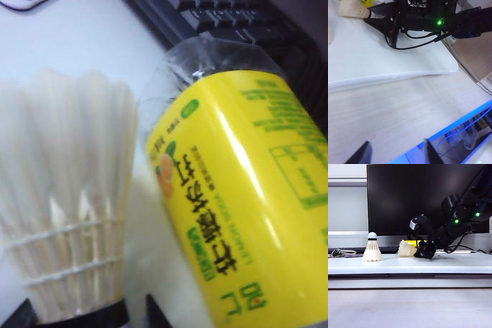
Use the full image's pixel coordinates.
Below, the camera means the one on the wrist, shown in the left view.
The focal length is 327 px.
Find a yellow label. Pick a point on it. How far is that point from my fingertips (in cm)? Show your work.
Where the fingertips would meet: at (93, 299), depth ≈ 9.6 cm
Yellow label: at (249, 180), depth ≈ 10.0 cm
Ahead = object depth - fingertip depth = 10.0 - 9.6 = 0.4 cm
Right of the fingertips ≈ 4.7 cm
Down from the fingertips ≈ -3.5 cm
Straight-line distance = √(ahead² + right² + down²) = √(0.4² + 4.7² + (-3.5)²) = 5.9 cm
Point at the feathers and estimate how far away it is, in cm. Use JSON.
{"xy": [52, 217], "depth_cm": 8.4}
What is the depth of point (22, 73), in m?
0.16
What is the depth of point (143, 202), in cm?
14.5
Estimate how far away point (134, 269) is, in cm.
12.6
